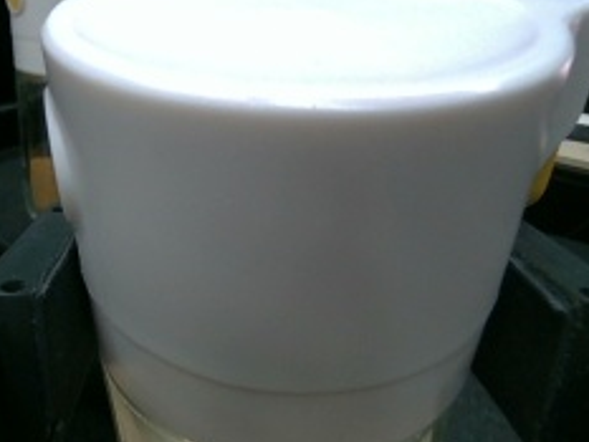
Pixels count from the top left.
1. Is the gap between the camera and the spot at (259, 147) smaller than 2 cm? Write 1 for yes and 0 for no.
0
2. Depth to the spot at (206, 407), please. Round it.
The spot at (206, 407) has a depth from the camera of 7 cm.
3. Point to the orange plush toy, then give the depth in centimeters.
I can't answer that: there isn't an orange plush toy in the photo.
